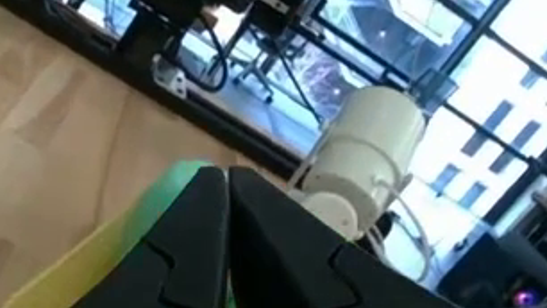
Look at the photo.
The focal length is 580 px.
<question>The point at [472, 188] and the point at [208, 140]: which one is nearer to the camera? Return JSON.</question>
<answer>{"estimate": "point at [208, 140]"}</answer>
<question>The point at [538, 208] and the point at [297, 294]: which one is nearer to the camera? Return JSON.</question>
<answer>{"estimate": "point at [297, 294]"}</answer>
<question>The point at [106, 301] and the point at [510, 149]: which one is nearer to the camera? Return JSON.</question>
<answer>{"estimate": "point at [106, 301]"}</answer>
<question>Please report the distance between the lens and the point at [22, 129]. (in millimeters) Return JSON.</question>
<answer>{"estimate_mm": 471}</answer>
